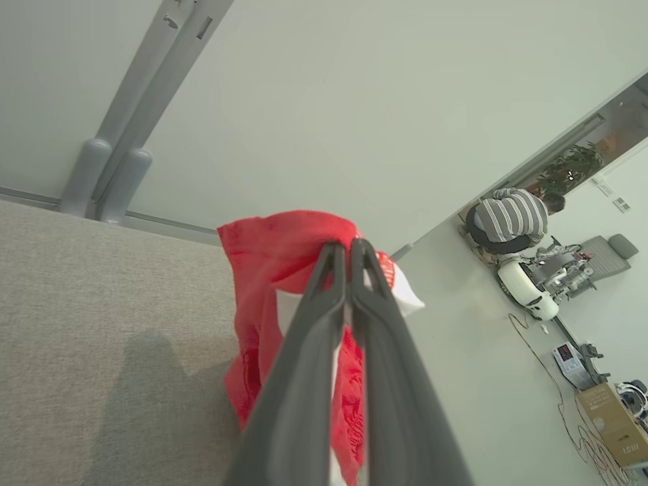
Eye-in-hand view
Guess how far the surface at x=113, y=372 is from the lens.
approximately 23 centimeters
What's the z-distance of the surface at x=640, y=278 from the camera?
approximately 248 centimeters
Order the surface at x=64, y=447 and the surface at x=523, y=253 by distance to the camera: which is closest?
the surface at x=64, y=447
